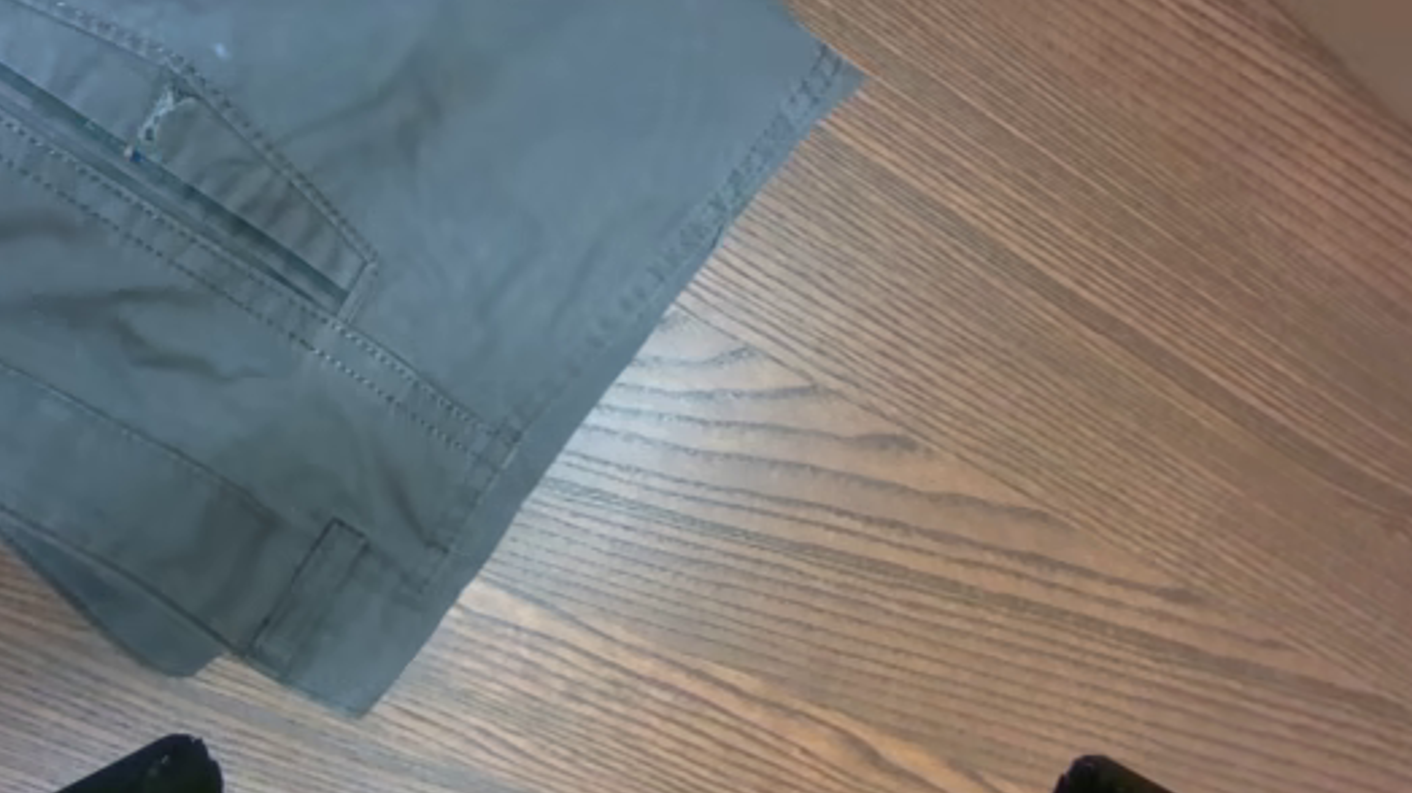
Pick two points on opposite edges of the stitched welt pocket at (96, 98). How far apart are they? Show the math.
True size ≈ 3.9 cm
Edge pixels: (43, 185), (126, 49)
Apparent size = √((126 - 43)² + (185 - 49)²) = 159 px
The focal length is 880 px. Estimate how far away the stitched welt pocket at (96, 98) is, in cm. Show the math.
Depth = focal length × true size / apparent size = 880 × 3.9 / 159 = 21.6 cm
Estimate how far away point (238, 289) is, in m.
0.230
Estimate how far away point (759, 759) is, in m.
0.367
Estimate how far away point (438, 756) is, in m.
0.326
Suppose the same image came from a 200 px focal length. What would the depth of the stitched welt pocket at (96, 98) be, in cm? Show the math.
Depth = focal length × true size / apparent size = 200 × 3.9 / 159 = 4.9 cm
